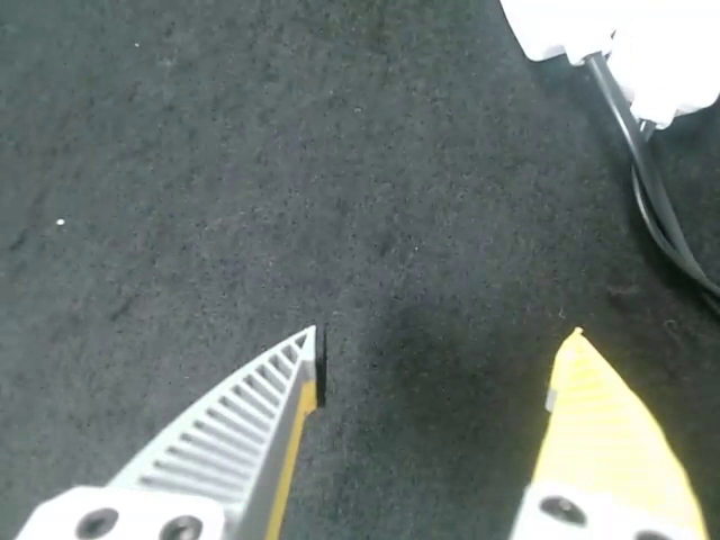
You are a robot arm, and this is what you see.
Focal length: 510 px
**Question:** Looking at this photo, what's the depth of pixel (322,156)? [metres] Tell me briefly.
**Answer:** Its depth is about 0.160 metres.

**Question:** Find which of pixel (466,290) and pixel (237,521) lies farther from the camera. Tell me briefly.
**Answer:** The farther one is pixel (466,290).

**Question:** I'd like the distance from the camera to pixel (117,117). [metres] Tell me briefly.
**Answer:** I'd say 0.164 metres.

